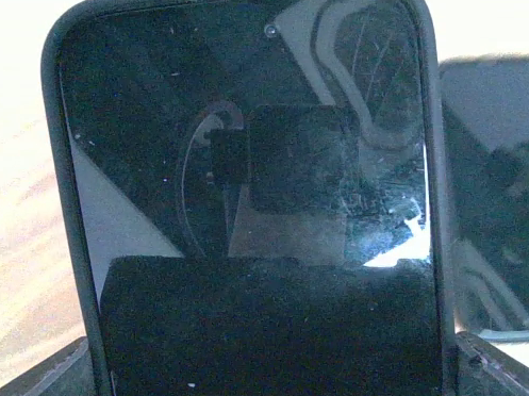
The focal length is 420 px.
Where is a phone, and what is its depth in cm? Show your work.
Location: (246, 125)
Opposite edges: (70, 243), (441, 209)
Apparent size = √((441 − 70)² + (243 − 209)²) = 373 px
Real size ≈ 7.4 cm
Distance = focal length × real size ÷ apparent size = 420 × 7.4 ÷ 373 = 8.3 cm
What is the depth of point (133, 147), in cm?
8.1
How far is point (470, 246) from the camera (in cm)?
20.8
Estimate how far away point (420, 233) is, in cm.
8.0
